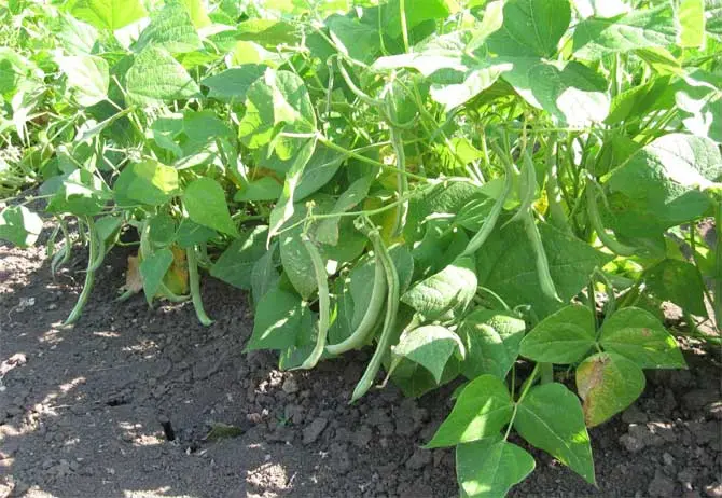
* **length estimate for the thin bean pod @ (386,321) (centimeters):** 13.9
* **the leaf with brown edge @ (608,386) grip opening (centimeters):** 5.2
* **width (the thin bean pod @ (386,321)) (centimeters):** 0.9
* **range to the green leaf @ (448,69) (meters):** 0.941
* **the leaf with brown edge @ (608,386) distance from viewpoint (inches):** 41.2
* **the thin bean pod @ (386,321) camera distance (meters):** 1.071
